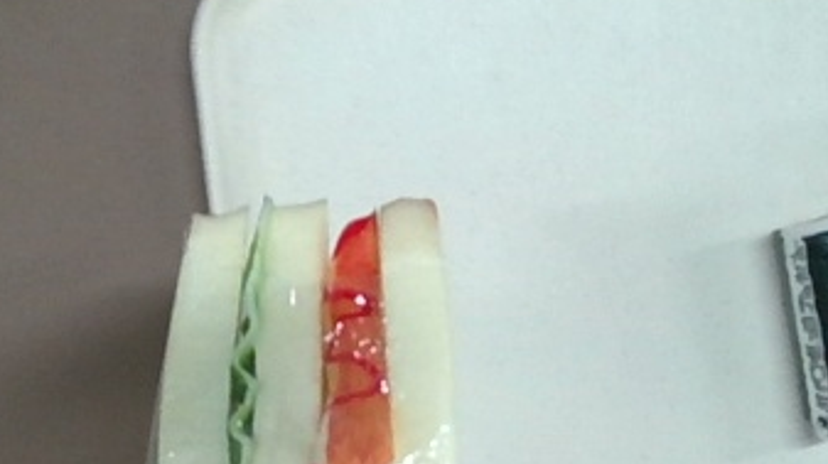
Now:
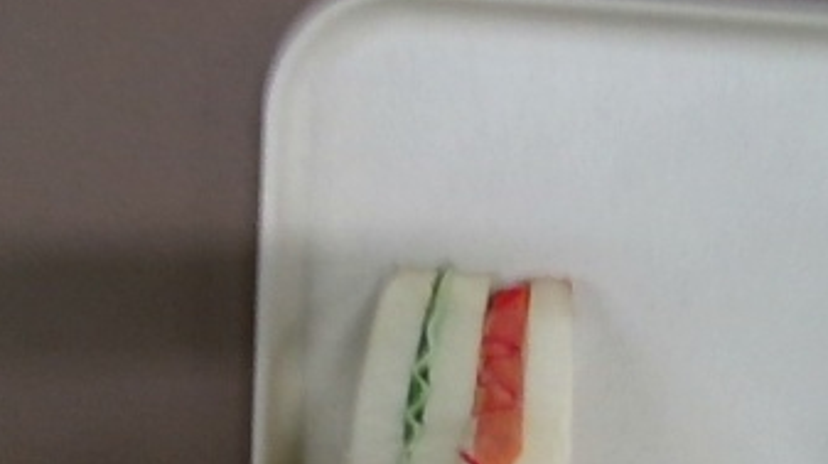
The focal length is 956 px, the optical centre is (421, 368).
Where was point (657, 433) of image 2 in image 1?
[558, 280]
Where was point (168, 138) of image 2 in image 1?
[112, 97]
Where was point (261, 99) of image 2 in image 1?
[187, 53]
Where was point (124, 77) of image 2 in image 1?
[66, 50]
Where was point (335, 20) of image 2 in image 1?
out of view
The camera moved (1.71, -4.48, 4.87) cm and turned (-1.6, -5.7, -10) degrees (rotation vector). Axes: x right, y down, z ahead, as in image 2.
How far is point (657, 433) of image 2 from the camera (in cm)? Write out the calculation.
In image 1: (558, 280)
Lens distortion: small
Without the rotation = (558, 280) rotated by (1.6, 5.7, 10) degrees = (673, 285)
Shift in y = 285 - 433 = -148 px
Pixels from centre = 285 - 368 = -83 px
Depth = (focal length * move down - pixels from centre * move ahead) / shift = (956 * (-4.48) - (-83) * 4.87) / (-148) = (-4282.88 - (-404.21)) / (-148) = -3878.67 / (-148) = 26.2 cm
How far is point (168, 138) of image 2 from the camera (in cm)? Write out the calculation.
In image 1: (112, 97)
Lens distortion: small
Without the rotation = (112, 97) rotated by (1.6, 5.7, 10) degrees = (264, 34)
Shift in y = 34 - 138 = -104 px
Pixels from centre = 34 - 368 = -334 px
Depth = (focal length * move down - pixels from centre * move ahead) / shift = (956 * (-4.48) - (-334) * 4.87) / (-104) = (-4282.88 - (-1626.58)) / (-104) = -2656.3 / (-104) = 25.5 cm
